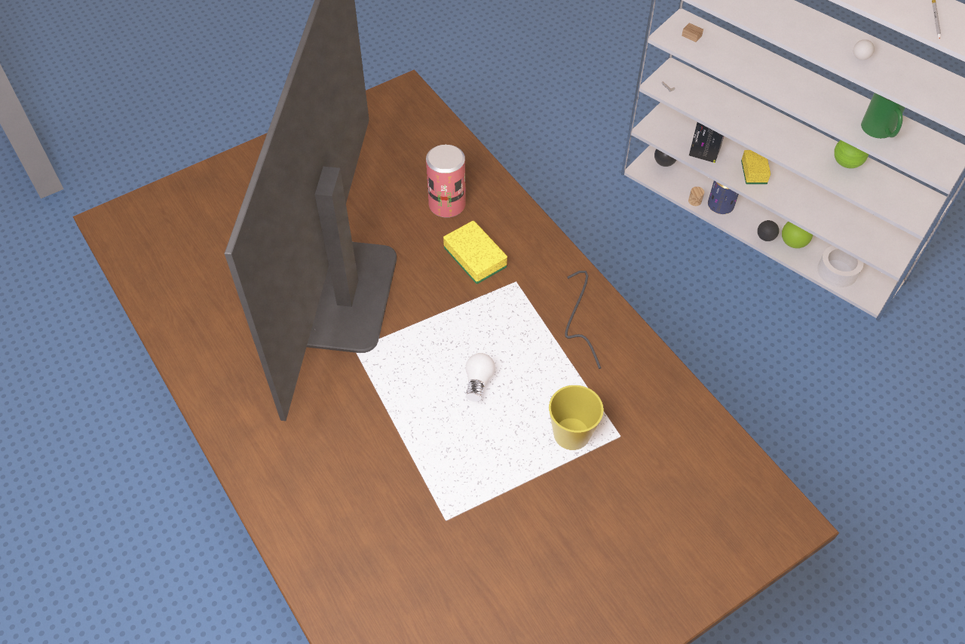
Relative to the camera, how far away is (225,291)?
164.8cm

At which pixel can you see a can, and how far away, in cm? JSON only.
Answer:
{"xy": [445, 180], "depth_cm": 166.0}

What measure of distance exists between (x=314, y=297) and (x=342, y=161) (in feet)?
0.775

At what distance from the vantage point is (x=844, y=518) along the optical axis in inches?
86.99

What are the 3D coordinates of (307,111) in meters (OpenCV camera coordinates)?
(-0.235, -0.281, 1.314)

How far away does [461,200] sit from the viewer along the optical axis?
172.2cm

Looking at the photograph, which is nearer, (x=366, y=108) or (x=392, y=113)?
(x=366, y=108)

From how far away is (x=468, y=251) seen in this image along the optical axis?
1.660m

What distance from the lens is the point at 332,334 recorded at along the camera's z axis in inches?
62.37

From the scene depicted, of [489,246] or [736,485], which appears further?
[489,246]

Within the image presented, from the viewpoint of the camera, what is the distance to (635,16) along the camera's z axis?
126.32 inches

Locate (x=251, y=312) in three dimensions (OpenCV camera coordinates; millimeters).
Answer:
(-274, -11, 1165)

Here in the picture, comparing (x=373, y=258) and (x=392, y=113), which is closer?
(x=373, y=258)

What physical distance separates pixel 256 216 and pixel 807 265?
6.065 feet

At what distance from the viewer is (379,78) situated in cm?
303.1

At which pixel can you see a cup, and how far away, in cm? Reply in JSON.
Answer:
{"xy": [574, 415], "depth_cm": 150.0}

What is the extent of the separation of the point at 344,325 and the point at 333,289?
77mm

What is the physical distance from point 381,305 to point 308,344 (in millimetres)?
136

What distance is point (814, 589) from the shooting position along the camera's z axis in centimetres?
211.6
